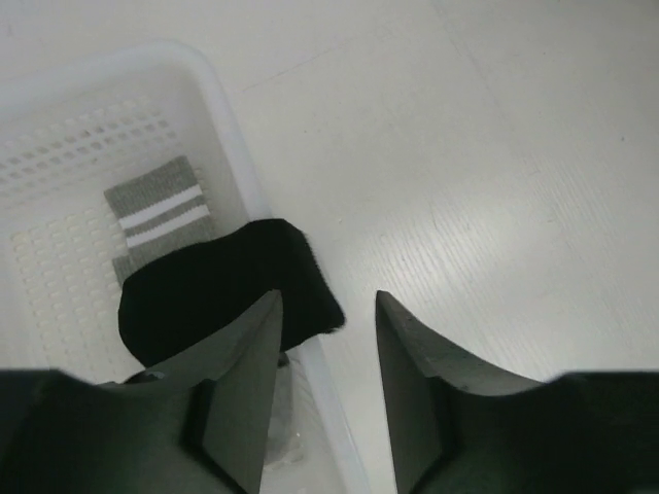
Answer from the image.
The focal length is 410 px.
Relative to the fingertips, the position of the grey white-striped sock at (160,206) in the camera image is higher.
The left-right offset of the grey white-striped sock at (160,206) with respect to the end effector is 14.2 cm to the left.
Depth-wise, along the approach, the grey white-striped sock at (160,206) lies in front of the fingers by 16.2 cm.
